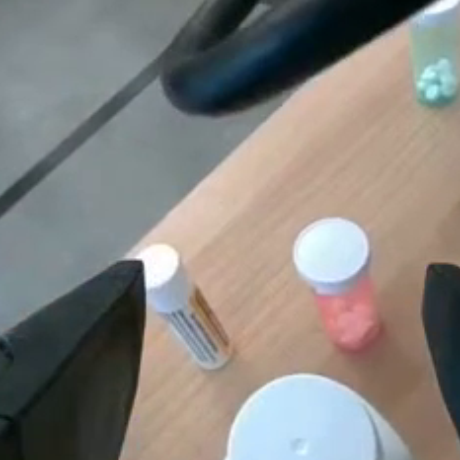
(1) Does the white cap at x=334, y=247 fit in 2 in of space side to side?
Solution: Yes
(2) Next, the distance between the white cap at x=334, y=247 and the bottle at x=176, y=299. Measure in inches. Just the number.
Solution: 2.3
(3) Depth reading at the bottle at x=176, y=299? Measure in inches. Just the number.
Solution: 9.0
